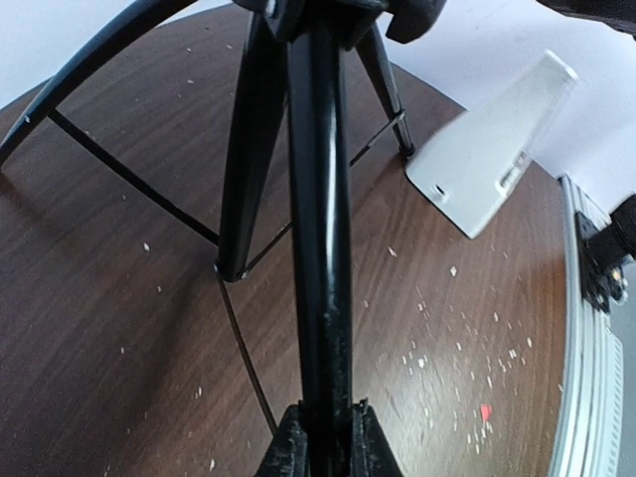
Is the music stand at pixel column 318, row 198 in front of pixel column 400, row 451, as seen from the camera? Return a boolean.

True

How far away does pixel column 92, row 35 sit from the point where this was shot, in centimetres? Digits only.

30.2

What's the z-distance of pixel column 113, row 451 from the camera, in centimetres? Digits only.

14.9

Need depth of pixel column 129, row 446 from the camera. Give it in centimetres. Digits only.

15.5

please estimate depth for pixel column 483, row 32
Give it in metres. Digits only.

0.462

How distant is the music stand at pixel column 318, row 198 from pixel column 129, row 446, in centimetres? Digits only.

19.7

